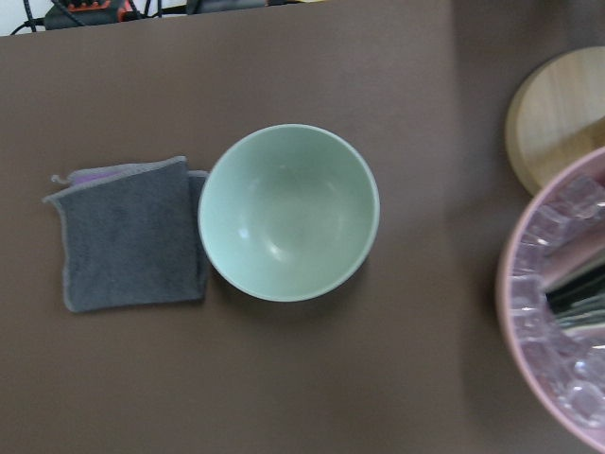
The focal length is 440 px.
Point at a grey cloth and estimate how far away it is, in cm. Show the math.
Pixel: (132, 235)
Edge pixels: (123, 164), (137, 304)
Span in the image = √((137 - 123)² + (304 - 164)²) = 141 px
True span ≈ 12.6 cm
Distance = focal length · true span / span in the image = 440 · 12.6 / 141 = 39.3 cm
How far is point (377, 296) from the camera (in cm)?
36.1
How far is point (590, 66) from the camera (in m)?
0.368
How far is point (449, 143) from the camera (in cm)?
37.5
